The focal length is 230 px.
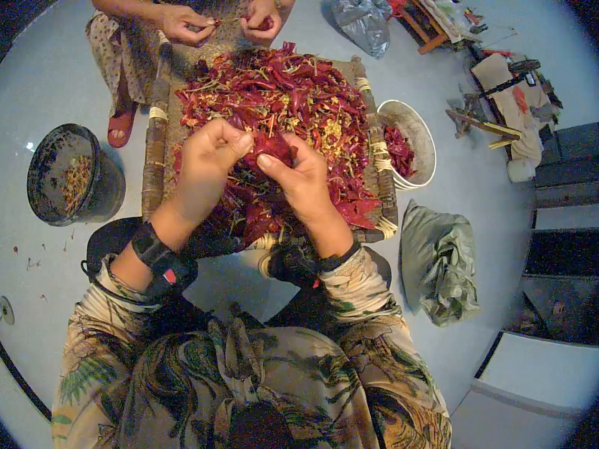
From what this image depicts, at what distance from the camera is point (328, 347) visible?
0.854ft

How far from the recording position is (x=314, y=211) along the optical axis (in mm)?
281

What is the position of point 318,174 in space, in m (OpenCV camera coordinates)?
(0.022, -0.059, 0.269)

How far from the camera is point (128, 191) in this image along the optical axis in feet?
2.052

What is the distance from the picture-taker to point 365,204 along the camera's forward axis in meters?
0.534

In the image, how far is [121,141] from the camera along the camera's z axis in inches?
23.05

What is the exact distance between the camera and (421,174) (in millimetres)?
717

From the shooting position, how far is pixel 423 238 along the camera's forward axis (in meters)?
0.924

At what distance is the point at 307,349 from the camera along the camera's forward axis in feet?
0.809

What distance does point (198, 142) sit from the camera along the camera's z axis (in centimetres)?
22.0

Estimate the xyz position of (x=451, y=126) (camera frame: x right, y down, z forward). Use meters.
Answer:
(1.094, -0.694, 1.266)

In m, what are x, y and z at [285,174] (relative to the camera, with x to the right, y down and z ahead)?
(-0.016, -0.058, 0.267)
